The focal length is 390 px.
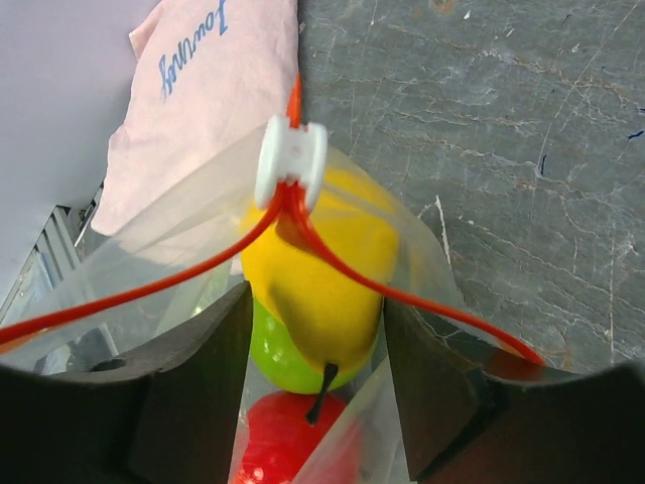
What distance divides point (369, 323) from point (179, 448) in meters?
0.09

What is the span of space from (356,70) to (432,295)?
0.590 feet

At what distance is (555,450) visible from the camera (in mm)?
46

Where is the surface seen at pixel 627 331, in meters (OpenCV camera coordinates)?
(0.148, 0.043, 0.188)

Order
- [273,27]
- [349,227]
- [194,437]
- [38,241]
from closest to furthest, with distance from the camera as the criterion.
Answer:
1. [194,437]
2. [349,227]
3. [273,27]
4. [38,241]

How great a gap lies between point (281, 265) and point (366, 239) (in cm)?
3.6

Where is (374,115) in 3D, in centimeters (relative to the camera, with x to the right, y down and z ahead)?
(3.8, -9.2, 28.4)

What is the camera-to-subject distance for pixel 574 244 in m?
0.20

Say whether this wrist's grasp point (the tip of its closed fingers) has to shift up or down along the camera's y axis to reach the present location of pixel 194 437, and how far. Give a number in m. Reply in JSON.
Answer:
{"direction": "down", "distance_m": 0.023}

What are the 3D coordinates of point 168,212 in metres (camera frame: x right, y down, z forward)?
(-0.143, -0.029, 0.364)

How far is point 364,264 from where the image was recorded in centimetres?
15.5

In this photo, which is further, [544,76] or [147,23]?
[147,23]

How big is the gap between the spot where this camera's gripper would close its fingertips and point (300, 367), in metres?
0.04

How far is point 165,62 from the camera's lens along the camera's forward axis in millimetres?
392

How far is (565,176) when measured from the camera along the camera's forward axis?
0.695 feet

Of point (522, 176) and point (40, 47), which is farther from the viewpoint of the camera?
point (40, 47)

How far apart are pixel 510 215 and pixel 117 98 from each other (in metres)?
0.50

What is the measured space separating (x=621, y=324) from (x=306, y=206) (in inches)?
6.88

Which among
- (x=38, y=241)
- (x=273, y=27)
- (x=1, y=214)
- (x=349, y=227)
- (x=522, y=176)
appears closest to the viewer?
(x=349, y=227)

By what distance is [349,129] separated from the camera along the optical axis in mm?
294

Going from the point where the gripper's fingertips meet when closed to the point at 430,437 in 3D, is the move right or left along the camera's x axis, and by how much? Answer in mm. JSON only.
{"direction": "right", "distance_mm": 26}

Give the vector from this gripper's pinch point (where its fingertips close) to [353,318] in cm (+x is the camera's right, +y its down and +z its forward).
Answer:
(1.3, 1.1, -0.1)

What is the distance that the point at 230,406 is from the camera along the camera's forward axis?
4.35 inches

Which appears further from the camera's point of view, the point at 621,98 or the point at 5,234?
the point at 5,234

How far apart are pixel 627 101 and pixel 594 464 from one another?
8.98 inches

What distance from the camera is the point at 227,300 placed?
122mm

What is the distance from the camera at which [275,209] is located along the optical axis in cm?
12.2
